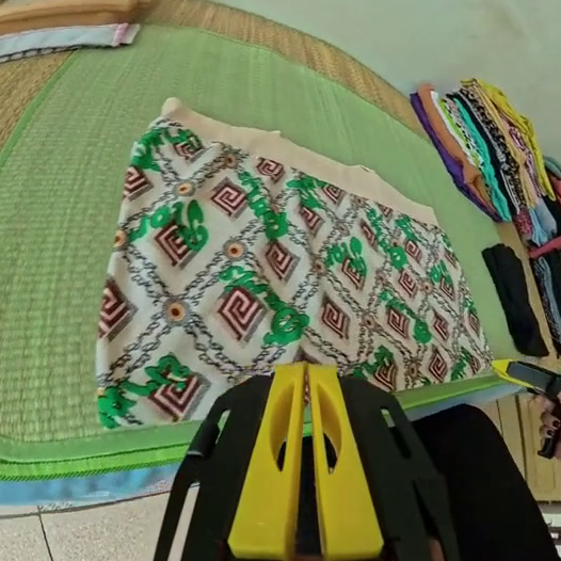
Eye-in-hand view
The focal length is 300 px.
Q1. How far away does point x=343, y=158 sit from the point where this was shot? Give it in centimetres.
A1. About 72.9 centimetres.

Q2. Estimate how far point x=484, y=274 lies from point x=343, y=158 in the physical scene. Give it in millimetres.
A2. About 636 millimetres.

